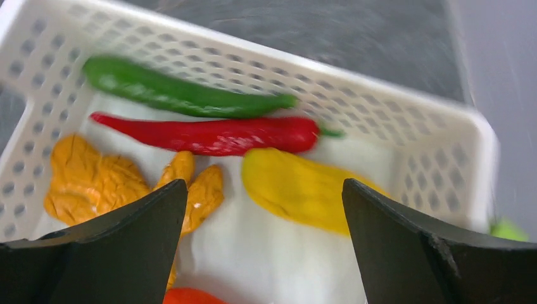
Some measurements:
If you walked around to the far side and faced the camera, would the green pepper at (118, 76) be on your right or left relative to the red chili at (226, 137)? right
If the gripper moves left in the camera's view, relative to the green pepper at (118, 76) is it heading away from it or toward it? toward it
